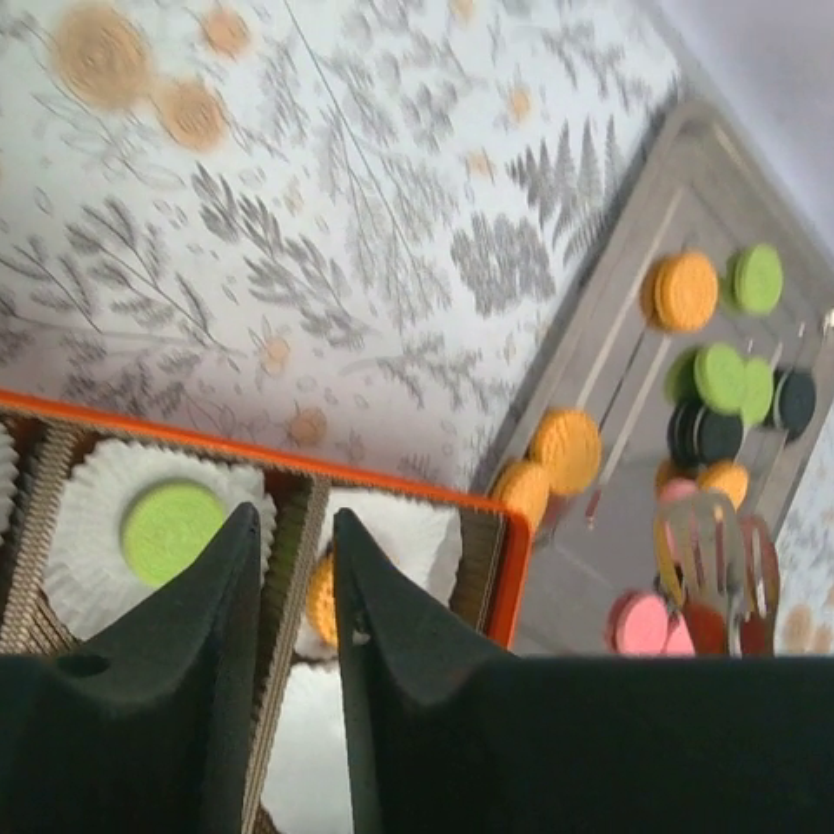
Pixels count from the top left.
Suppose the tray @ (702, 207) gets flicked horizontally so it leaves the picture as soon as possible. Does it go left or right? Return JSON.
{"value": "right"}

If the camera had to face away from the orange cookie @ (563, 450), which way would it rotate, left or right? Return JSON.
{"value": "left"}

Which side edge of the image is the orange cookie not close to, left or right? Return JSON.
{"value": "left"}

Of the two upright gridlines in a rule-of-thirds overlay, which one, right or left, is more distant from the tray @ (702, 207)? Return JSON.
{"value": "left"}

